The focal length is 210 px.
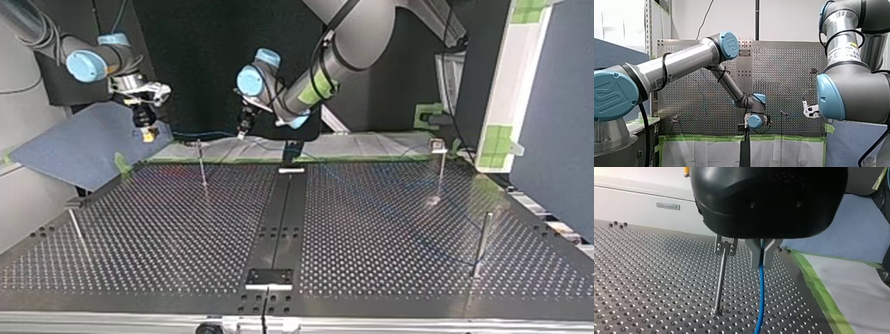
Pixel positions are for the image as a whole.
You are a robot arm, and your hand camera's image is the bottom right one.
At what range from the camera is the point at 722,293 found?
0.412 metres

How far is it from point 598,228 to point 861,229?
1022mm

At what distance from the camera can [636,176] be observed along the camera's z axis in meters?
1.223

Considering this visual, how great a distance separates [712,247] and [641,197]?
694 mm

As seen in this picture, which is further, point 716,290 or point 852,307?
point 852,307

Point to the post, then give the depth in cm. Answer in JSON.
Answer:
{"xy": [720, 282], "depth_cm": 33.3}

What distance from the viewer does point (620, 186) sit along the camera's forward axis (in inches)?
42.26

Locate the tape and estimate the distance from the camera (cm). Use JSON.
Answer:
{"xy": [821, 295], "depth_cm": 47.1}

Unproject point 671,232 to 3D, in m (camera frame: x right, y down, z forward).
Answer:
(-0.233, -0.078, 0.681)

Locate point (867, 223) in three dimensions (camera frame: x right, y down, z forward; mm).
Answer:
(577, -157, 995)

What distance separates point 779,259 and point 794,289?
175mm

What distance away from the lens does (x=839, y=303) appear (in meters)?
0.457

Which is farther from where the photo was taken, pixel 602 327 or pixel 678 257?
pixel 678 257

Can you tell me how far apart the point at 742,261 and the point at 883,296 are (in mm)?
371

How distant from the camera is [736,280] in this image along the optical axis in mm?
467

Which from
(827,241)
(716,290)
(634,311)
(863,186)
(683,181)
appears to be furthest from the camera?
(683,181)

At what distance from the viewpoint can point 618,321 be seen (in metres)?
0.297

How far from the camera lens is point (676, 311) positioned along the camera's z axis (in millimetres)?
338

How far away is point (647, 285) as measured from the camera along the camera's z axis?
0.391 metres
